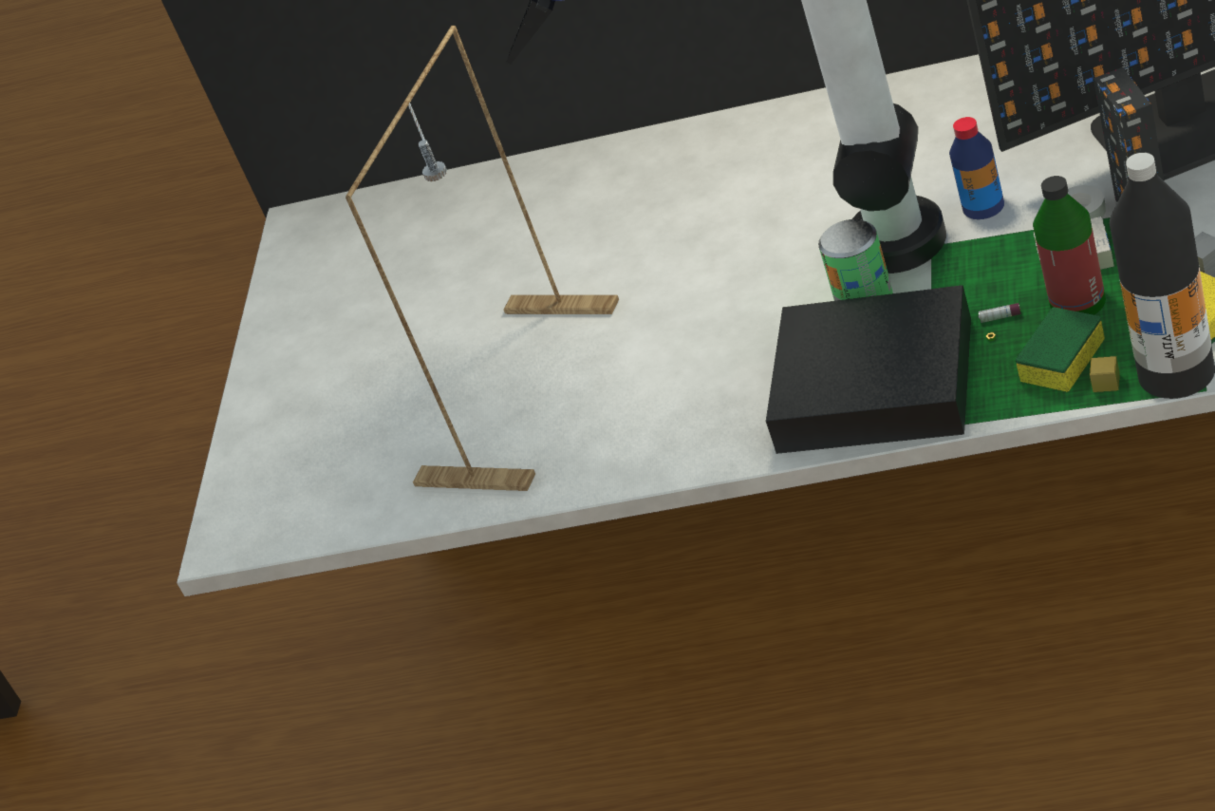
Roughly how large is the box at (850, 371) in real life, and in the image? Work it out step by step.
Real size ~ 23.6 cm
Opposite edges: (772, 379), (968, 359)
Size in pixels = sqrt((968 - 772)**2 + (379 - 359)**2) = 197 px
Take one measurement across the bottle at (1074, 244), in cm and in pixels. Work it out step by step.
Real size ~ 6.5 cm
Opposite edges: (1039, 252), (1094, 241)
Size in pixels = sqrt((1094 - 1039)**2 + (252 - 241)**2) = 56 px
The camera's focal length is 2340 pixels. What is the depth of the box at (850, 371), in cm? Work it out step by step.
Depth = focal length * real size / size in pixels = 2340 * 23.6 / 197 = 280.3 cm
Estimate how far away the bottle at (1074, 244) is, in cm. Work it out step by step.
Depth = focal length * real size / size in pixels = 2340 * 6.5 / 56 = 271.6 cm
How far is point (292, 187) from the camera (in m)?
3.510
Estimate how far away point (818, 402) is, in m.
2.773
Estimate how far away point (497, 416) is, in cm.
301.6
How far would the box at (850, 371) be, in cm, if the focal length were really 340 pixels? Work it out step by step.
Depth = focal length * real size / size in pixels = 340 * 23.6 / 197 = 40.7 cm
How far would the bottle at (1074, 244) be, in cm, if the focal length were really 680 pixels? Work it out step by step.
Depth = focal length * real size / size in pixels = 680 * 6.5 / 56 = 78.9 cm
